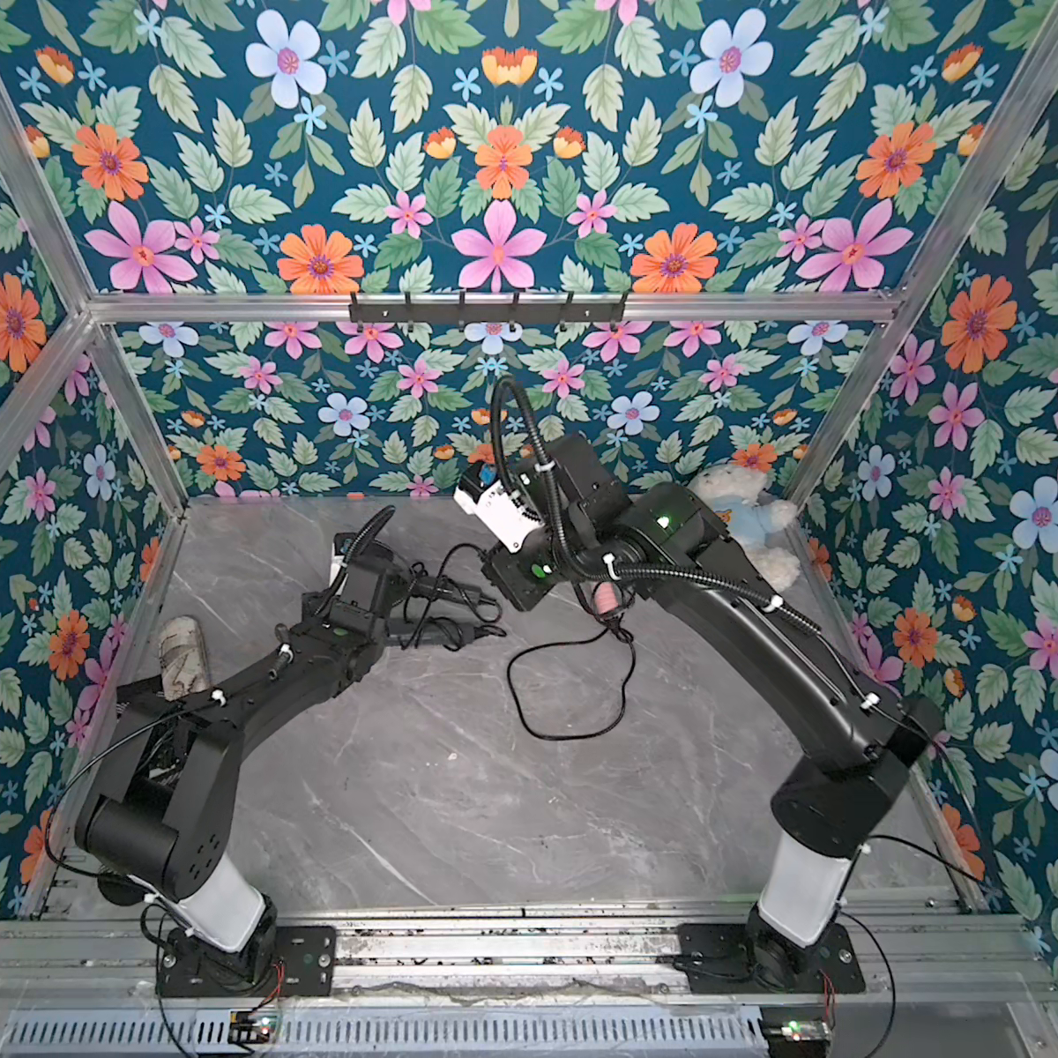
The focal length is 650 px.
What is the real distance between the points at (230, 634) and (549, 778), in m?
0.548
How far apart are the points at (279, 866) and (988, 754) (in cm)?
92.6
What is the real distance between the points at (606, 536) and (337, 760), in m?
0.587
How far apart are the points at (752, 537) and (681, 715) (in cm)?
33.8
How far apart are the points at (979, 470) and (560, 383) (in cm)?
58.7
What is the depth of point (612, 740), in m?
0.932
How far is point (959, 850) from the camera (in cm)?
87.9
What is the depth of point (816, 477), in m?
1.191
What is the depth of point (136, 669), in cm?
102.5
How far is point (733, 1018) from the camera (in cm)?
71.6
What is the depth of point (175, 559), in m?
1.150
